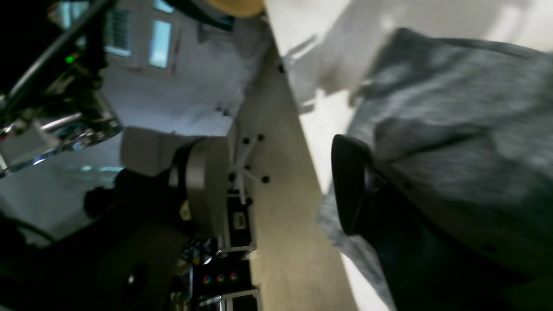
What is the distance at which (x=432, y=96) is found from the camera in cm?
14.5

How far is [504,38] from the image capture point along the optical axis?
12.5cm

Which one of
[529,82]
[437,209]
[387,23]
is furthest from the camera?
[387,23]

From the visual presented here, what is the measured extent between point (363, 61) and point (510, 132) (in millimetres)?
118

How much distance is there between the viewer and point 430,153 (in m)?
0.15

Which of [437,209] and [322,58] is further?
[322,58]

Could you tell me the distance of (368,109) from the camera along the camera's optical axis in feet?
0.61

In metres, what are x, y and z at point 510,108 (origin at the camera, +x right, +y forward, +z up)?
(0.114, 0.114, 0.023)

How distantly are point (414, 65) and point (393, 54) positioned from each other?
0.02m

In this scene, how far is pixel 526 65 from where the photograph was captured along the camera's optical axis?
0.358ft

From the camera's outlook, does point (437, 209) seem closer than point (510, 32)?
Yes

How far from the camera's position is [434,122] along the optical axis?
0.14 metres

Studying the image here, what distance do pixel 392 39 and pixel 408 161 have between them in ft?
0.31

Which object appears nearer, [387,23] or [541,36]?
[541,36]

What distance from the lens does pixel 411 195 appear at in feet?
0.22

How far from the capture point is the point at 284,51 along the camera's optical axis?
31.4cm

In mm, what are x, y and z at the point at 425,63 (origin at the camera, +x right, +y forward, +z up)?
(93, 148, 58)

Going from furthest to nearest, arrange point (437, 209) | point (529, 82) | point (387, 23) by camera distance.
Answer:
point (387, 23) > point (529, 82) > point (437, 209)

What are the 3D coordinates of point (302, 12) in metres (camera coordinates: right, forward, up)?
(0.030, 0.290, 0.176)

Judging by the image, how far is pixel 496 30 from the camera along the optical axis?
12.9 centimetres

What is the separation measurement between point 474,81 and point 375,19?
0.346ft

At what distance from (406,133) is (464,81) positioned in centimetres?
4.2

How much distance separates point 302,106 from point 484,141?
0.568 feet
